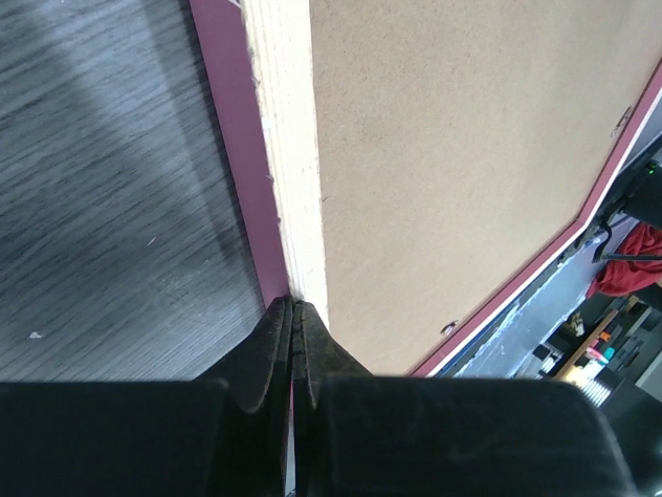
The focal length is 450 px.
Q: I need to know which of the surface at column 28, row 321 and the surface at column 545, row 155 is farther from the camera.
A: the surface at column 545, row 155
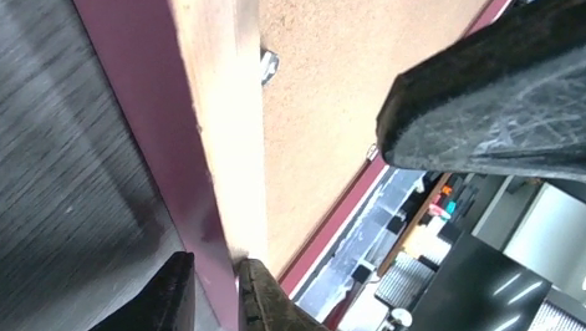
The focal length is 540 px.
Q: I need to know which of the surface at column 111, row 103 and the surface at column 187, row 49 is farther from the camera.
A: the surface at column 111, row 103
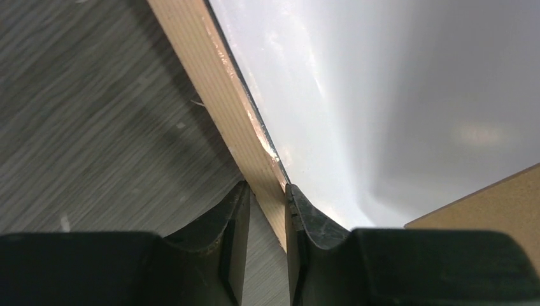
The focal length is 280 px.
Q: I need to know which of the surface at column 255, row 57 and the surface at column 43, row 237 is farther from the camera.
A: the surface at column 255, row 57
